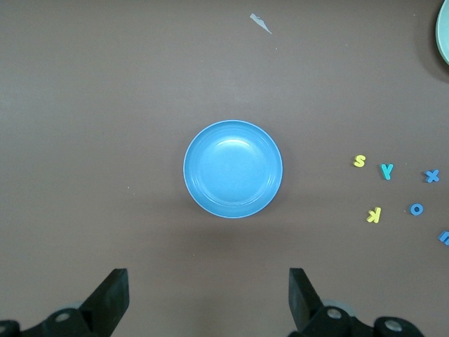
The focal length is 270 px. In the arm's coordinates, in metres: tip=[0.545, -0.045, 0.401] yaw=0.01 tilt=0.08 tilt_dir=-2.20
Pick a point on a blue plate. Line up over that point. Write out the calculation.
Blue plate: at (233, 169)
Where the gripper would land: (230, 172)
Error right in the image ≈ 0.005 m
Error up in the image ≈ 0.006 m
Image right, in the arm's axes = (cos(yaw), sin(yaw)) = (cos(0.01), sin(0.01)) = (1.000, 0.010)
Image up, in the arm's axes = (-sin(yaw), cos(yaw)) = (-0.010, 1.000)
Move = error right × image right + error up × image up = 0.005 × (1.000, 0.010) + 0.006 × (-0.010, 1.000) = (0.005, 0.006) m
New position = tip + move = (0.545, -0.045) + (0.005, 0.006) = (0.550, -0.039) m
Distance to move = √(0.005² + 0.006²) = 0.008 m
Lined up before the move (within 0.02 m)? 0.008 < 0.02, so yes
